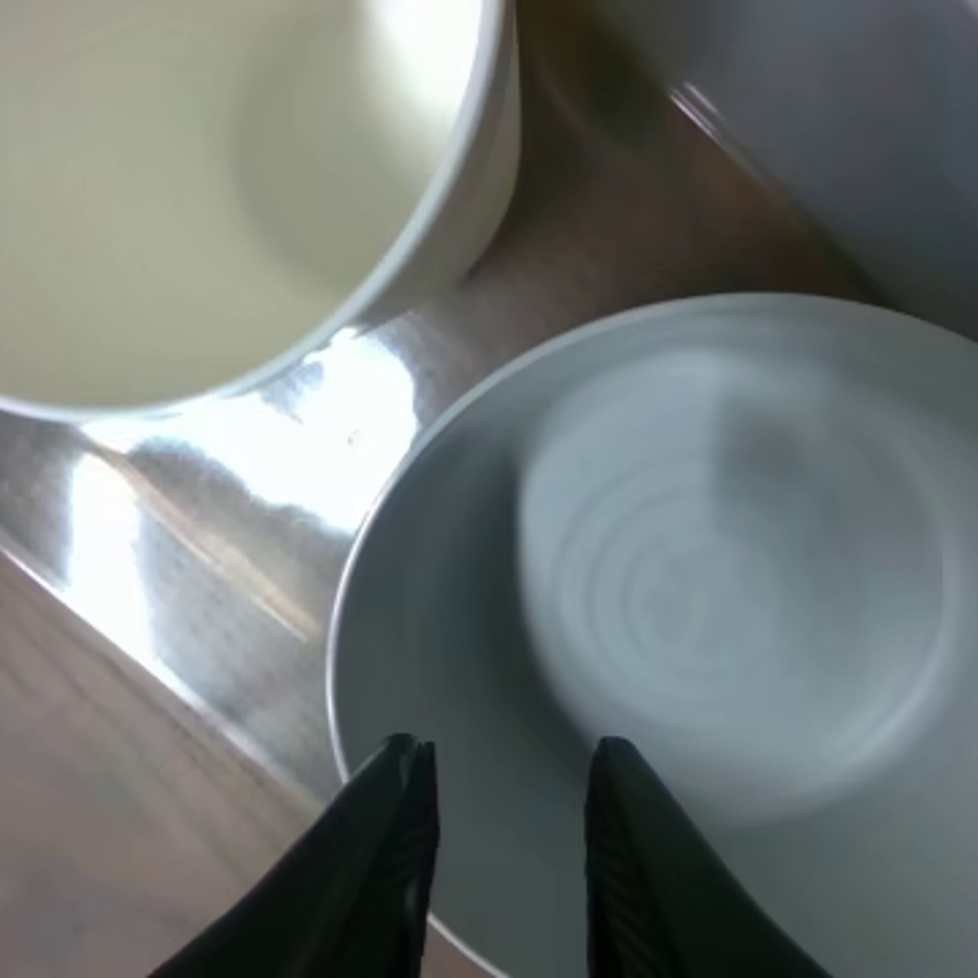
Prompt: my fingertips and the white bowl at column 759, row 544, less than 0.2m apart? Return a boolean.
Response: true

